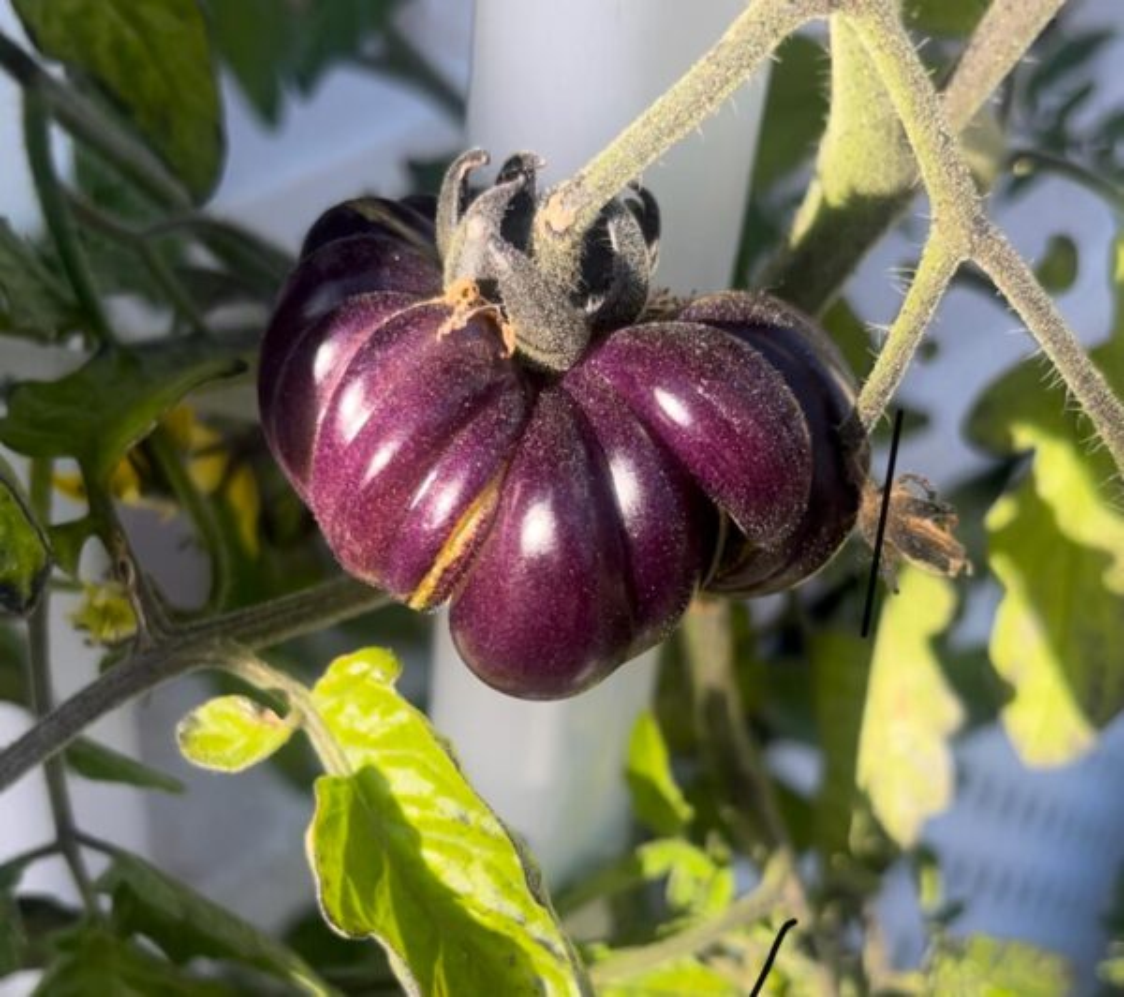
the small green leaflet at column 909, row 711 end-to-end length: 1.9 inches
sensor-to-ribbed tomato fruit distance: 11.7 inches
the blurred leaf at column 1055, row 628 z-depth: 15.2 inches
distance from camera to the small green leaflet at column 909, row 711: 16.4 inches
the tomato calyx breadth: 1.2 inches
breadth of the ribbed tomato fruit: 3.1 inches
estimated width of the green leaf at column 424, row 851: 1.0 inches
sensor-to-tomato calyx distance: 11.5 inches
